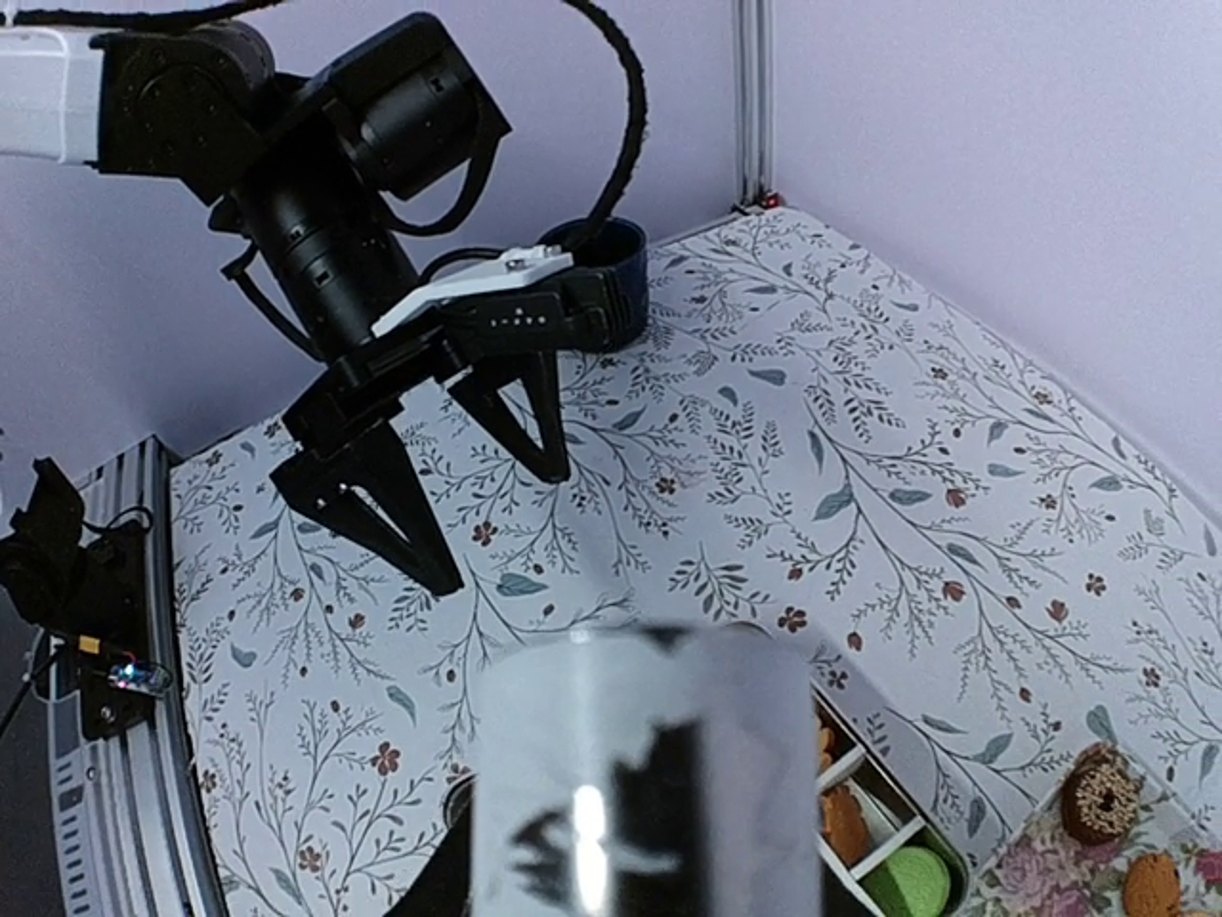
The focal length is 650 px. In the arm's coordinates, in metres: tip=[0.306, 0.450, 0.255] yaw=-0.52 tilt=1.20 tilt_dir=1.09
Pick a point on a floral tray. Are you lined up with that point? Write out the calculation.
Floral tray: pixel (1045, 877)
Going straight down, the gripper lands at: (672, 897)
Gap right in the image ~ 0.194 m
Gap up in the image ~ -0.027 m (measured parallel to the ground, though from here the point appears above the landing spot)
Image right, in the arm's axes = (cos(yaw), sin(yaw)) = (cos(-0.52), sin(-0.52)) = (0.868, -0.497)
Image up, in the arm's axes = (-sin(yaw), cos(yaw)) = (0.497, 0.868)
Move = gap right * image right + gap up * image up = 0.194 * (0.868, -0.497) + (-0.027) * (0.497, 0.868) = (0.155, -0.120) m
Target = tip + move = (0.306, 0.450) + (0.155, -0.120) = (0.461, 0.330) m
Length of the move = sqrt(0.155**2 + (-0.120)**2) = 0.196 m
Lined up (within 0.02 m)? 0.196 >= 0.02, so no
